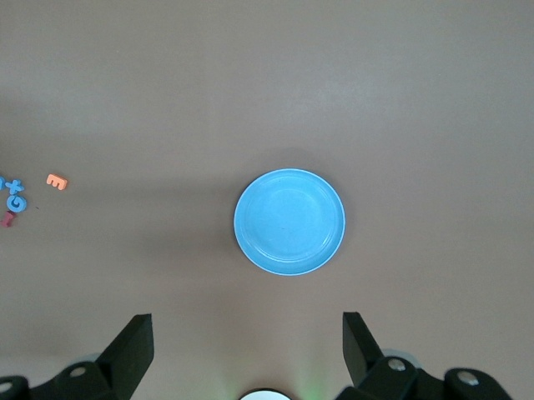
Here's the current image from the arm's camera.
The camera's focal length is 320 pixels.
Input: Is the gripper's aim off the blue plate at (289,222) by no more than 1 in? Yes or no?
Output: no
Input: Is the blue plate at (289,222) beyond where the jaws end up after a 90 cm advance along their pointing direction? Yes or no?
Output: no
